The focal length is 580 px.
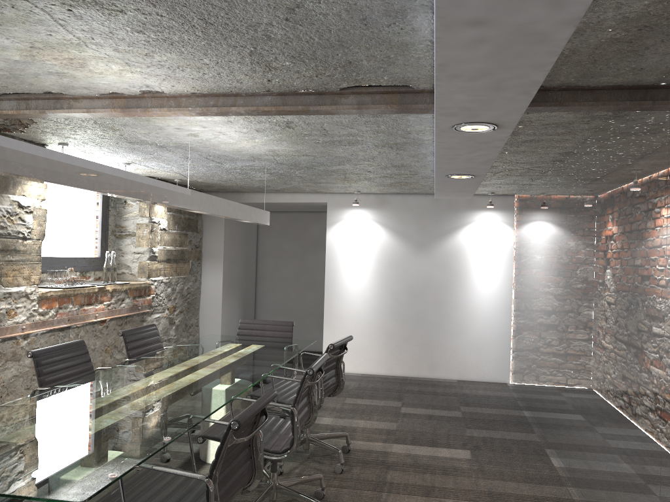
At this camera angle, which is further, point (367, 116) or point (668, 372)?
point (367, 116)

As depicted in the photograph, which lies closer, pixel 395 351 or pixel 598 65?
pixel 598 65

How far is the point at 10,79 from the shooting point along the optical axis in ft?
8.62

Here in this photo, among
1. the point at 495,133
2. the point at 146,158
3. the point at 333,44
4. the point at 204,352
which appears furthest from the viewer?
the point at 146,158

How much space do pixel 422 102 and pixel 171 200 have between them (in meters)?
1.35

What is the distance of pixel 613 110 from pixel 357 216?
4.52m

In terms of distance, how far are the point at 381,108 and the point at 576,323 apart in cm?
198

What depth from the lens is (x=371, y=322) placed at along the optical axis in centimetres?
688

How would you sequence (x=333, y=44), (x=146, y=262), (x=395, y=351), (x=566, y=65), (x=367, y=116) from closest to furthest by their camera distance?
1. (x=333, y=44)
2. (x=566, y=65)
3. (x=367, y=116)
4. (x=146, y=262)
5. (x=395, y=351)

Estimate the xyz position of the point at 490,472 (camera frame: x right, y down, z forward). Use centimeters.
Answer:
(102, 146, 382)

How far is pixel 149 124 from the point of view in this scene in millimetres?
3486

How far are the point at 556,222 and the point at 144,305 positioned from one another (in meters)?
3.91

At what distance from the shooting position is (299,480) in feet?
10.6

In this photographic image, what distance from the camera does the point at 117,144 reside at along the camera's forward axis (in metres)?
4.16

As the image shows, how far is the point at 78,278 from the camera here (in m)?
5.36

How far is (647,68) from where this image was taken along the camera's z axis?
87.8 inches

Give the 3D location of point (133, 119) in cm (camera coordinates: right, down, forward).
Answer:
(-117, -76, 336)

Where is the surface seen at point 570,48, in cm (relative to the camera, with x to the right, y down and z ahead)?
(83, -71, 204)

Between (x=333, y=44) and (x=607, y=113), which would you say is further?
(x=607, y=113)

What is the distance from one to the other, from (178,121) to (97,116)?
0.56 m

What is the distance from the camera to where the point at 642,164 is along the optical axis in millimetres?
2533

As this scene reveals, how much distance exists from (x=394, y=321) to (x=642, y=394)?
4436 millimetres

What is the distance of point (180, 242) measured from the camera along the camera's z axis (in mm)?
6623
